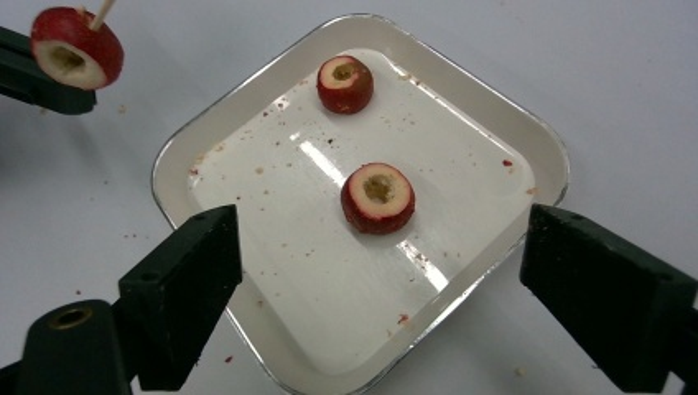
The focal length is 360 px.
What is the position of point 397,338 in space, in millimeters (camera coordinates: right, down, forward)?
(19, 55, 138)

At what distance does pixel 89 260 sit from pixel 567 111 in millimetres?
251

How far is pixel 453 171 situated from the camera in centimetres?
16.7

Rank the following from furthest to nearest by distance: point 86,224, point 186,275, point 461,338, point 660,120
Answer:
point 86,224 > point 660,120 > point 461,338 > point 186,275

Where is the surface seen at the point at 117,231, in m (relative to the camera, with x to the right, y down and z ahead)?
(-0.121, 0.018, 0.186)

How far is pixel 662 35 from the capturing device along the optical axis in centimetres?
18.2

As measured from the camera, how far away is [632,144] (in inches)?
6.36

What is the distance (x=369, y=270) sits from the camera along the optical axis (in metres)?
0.15

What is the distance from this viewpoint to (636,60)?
7.04 inches

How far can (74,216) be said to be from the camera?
195 millimetres

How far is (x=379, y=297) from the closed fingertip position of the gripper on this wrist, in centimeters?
5.1

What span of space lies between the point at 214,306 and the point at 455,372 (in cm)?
9.9

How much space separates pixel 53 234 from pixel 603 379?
26.3 centimetres

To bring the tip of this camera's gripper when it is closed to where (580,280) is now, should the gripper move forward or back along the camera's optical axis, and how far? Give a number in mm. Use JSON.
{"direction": "back", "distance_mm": 36}

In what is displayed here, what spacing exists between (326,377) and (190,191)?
0.374 feet

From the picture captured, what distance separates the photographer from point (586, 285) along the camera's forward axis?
7.5cm

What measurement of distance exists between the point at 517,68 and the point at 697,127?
82 mm

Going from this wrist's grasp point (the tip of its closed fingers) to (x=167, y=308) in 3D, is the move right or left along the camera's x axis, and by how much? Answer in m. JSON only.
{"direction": "left", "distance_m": 0.041}

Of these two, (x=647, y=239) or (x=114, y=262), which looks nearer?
(x=647, y=239)

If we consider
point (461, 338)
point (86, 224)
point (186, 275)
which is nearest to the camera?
point (186, 275)

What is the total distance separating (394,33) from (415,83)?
0.094 ft

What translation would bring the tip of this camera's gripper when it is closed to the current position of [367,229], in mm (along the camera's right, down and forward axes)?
(-1, 7, 36)

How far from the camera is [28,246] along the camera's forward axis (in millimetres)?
191

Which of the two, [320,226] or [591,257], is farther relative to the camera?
[320,226]

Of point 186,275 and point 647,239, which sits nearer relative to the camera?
point 186,275

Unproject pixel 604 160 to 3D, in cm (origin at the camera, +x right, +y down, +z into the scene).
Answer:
(11.6, -1.7, 16.1)

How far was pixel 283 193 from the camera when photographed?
176 mm
